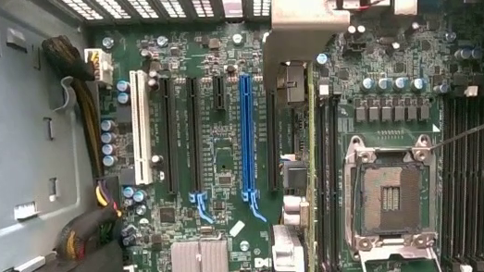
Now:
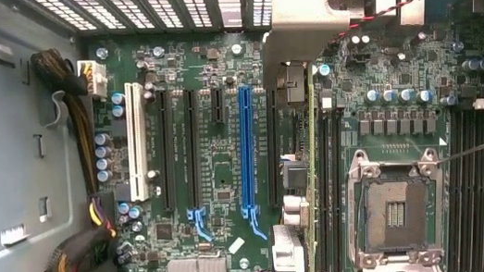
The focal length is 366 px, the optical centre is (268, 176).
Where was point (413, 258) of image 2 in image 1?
[407, 241]
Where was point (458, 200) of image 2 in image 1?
[451, 184]
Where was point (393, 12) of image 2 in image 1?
[387, 2]
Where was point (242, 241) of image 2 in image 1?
[242, 225]
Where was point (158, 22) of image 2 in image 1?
[162, 12]
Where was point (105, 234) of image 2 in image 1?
[112, 214]
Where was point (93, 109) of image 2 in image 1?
[98, 96]
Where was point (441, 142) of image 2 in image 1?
[435, 129]
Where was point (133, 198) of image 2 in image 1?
[138, 182]
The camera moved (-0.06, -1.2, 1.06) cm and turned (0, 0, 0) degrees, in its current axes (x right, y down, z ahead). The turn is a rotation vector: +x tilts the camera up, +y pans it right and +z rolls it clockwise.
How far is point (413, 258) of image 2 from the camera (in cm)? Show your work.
Match in image 1: (407, 241)
Lens distortion: small
Corrected for the turn = (407, 241) rotated by (0, 0, 0) degrees = (407, 241)
Shift in y = 241 - 258 = -17 px
Pixels from centre = 241 - 176 = 65 px
Depth = (focal length · move down - pixels from centre · move ahead) / shift = (366 · (-1.2) - 65 · 1.06) / (-17) = (-439.2 - 68.9) / (-17) = -508.1 / (-17) = 29.9 cm
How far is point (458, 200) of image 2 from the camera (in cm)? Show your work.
Match in image 1: (451, 184)
Lens distortion: small
Corrected for the turn = (451, 184) rotated by (0, 0, 0) degrees = (451, 184)
Shift in y = 184 - 200 = -16 px
Pixels from centre = 184 - 176 = 8 px
Depth = (focal length · move down - pixels from centre · move ahead) / shift = (366 · (-1.2) - 8 · 1.06) / (-16) = (-439.2 - 8.48) / (-16) = -447.68 / (-16) = 28.0 cm
